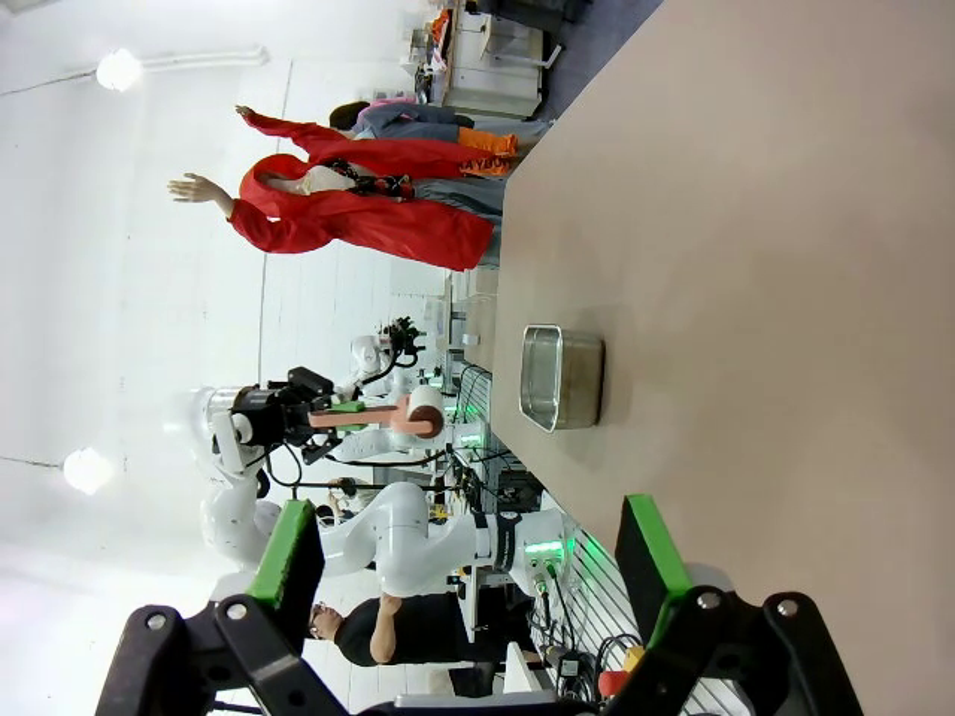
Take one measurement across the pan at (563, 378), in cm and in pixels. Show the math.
Physical size ≈ 11.8 cm
Opposite edges: (558, 431), (565, 328)
Size in pixels = √((565 − 558)² + (431 − 328)²) = 103 px
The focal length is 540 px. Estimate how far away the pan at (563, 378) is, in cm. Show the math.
Distance from the camera = focal length × physical size ÷ size in pixels = 540 × 11.8 ÷ 103 = 61.9 cm
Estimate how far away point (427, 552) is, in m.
1.037
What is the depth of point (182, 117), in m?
4.189
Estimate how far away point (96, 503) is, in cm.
403.5
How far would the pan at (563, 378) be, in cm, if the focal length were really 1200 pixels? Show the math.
Distance from the camera = focal length × physical size ÷ size in pixels = 1200 × 11.8 ÷ 103 = 137.5 cm
